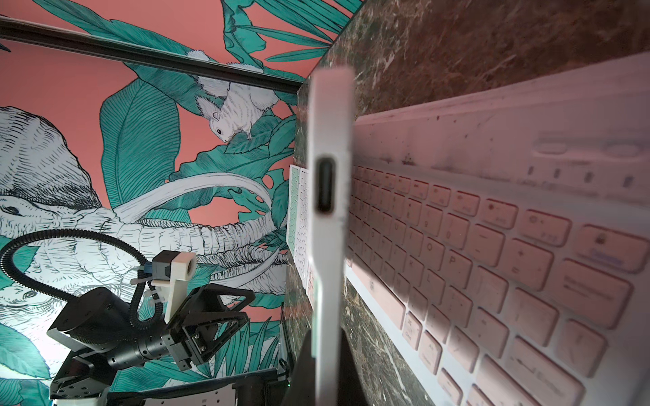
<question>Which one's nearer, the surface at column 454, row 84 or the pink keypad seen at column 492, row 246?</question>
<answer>the pink keypad seen at column 492, row 246</answer>
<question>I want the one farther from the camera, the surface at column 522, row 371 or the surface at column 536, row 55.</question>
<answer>the surface at column 536, row 55</answer>
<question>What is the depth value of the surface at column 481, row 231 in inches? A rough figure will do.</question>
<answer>4in</answer>
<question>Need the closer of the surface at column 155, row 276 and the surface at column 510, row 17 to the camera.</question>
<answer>the surface at column 510, row 17</answer>
